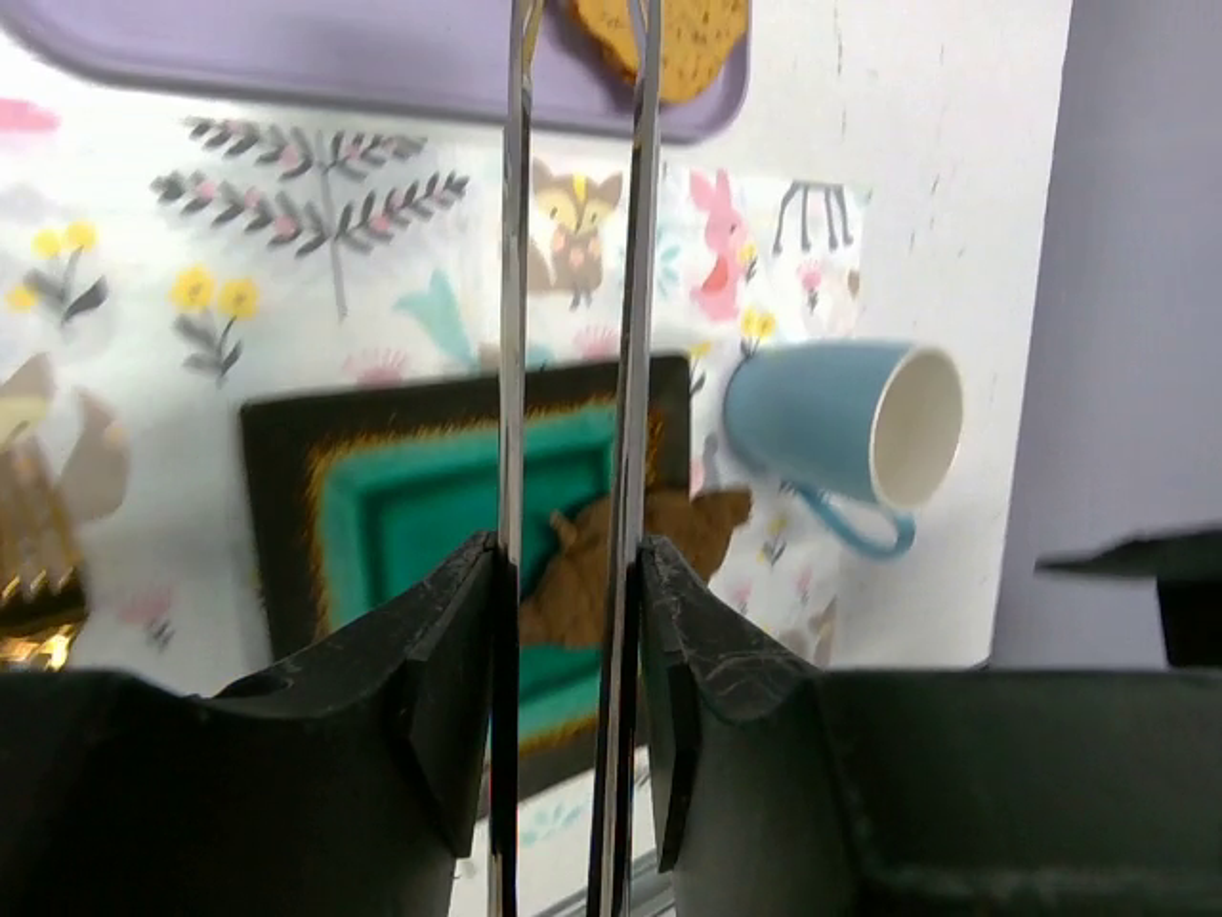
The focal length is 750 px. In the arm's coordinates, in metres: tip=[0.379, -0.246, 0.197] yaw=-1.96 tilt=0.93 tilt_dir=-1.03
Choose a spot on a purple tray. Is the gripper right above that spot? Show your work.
Purple tray: at (375, 56)
Going straight down, the gripper lands at: (312, 446)
Gap right in the image ≈ 0.035 m
Gap up in the image ≈ 0.142 m
Image right, in the arm's axes = (cos(yaw), sin(yaw)) = (cos(-1.96), sin(-1.96)) = (-0.379, -0.925)
Image up, in the arm's axes = (-sin(yaw), cos(yaw)) = (0.925, -0.379)
Move = gap right × image right + gap up × image up = 0.035 × (-0.379, -0.925) + 0.142 × (0.925, -0.379) = (0.118, -0.086) m
Goal = tip + move = (0.379, -0.246) + (0.118, -0.086) = (0.497, -0.332) m
Distance to move = √(0.118² + (-0.086)²) = 0.146 m
Lined up (within 0.02 m)? 0.146 ≥ 0.02, so no
